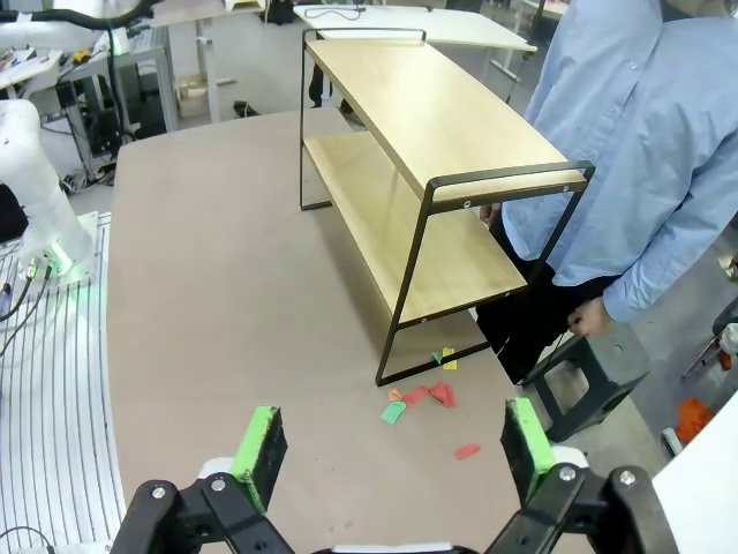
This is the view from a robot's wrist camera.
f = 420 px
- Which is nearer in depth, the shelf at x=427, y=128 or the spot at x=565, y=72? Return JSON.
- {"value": "shelf at x=427, y=128"}
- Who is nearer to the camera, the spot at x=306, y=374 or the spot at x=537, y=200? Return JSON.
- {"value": "spot at x=306, y=374"}
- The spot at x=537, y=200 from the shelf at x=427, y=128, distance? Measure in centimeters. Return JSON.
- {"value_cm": 42.3}
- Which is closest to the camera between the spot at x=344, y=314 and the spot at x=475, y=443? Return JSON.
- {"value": "spot at x=475, y=443"}
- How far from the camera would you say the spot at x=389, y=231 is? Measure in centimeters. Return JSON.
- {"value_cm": 56.7}
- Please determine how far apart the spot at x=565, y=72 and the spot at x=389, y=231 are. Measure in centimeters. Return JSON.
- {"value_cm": 43.5}
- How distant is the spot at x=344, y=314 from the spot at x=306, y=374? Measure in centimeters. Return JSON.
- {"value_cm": 12.3}
